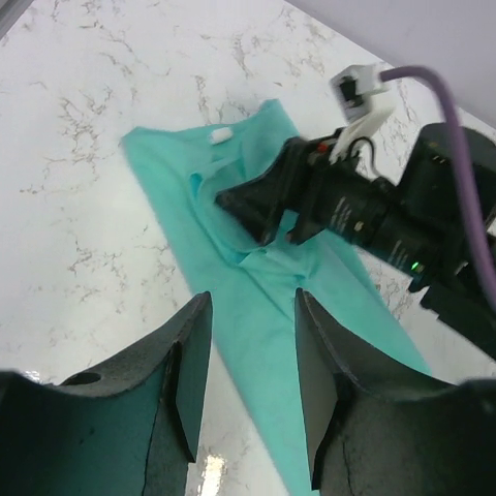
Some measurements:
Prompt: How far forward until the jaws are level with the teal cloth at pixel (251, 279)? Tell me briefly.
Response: Close to 164mm.

